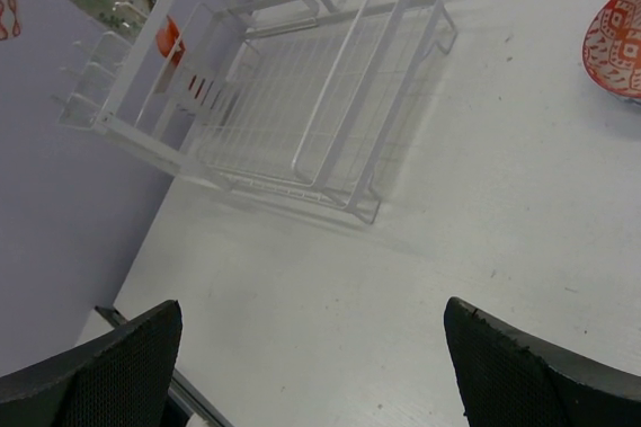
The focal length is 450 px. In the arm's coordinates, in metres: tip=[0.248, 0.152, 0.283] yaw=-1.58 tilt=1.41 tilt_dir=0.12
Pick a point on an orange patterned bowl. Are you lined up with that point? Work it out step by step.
Orange patterned bowl: pixel (625, 55)
Going straight down, the gripper lands at: (540, 395)
Error right in the image ≈ 0.132 m
Error up in the image ≈ 0.253 m
Image right, in the arm's axes = (cos(yaw), sin(yaw)) = (cos(-1.58), sin(-1.58)) = (-0.009, -1.000)
Image up, in the arm's axes = (-sin(yaw), cos(yaw)) = (1.000, -0.009)
Move = error right × image right + error up × image up = 0.132 × (-0.009, -1.000) + 0.253 × (1.000, -0.009) = (0.252, -0.134) m
Goal = tip + move = (0.248, 0.152) + (0.252, -0.134) = (0.500, 0.018) m
Length of the move = √(0.252² + (-0.134)²) = 0.285 m
Lined up (within 0.02 m)? 0.285 ≥ 0.02, so no
